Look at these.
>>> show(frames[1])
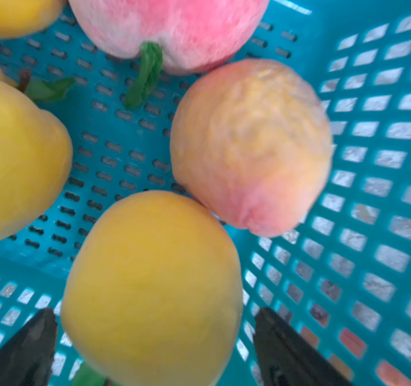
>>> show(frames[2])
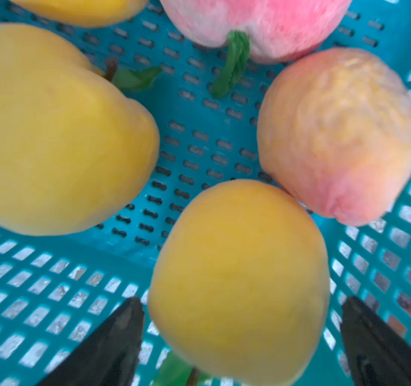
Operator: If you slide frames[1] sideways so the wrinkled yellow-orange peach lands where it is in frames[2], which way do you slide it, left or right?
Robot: Right.
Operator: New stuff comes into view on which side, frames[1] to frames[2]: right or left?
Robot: Left.
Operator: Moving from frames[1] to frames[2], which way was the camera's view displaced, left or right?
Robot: Left.
